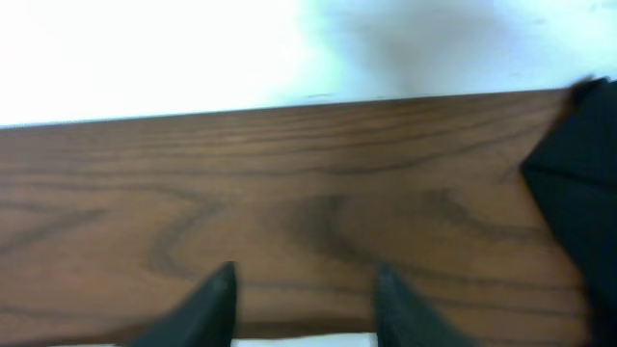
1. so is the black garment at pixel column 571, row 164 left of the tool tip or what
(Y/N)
N
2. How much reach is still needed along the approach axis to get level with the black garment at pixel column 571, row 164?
about 9.5 cm
